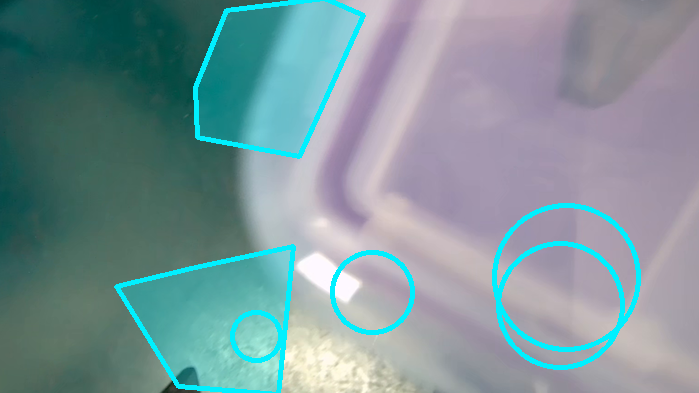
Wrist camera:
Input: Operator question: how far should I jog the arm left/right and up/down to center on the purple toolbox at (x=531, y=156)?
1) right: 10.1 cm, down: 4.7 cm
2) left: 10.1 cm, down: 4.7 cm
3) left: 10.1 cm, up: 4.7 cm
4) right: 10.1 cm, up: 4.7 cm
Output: 4
